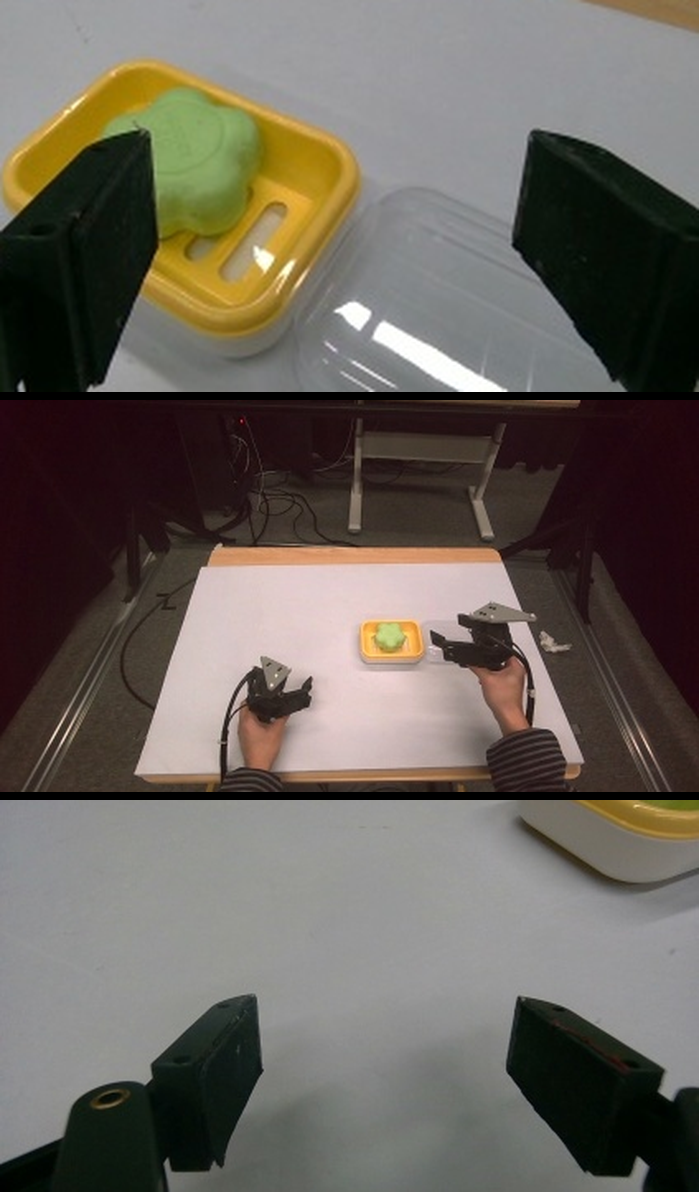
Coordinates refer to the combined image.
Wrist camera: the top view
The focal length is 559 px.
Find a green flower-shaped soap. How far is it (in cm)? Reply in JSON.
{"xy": [195, 157], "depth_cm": 21.0}
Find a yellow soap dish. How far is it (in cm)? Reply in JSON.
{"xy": [328, 163], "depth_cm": 22.8}
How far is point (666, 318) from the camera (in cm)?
6.8
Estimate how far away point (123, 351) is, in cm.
20.9
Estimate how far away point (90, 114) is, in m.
0.251
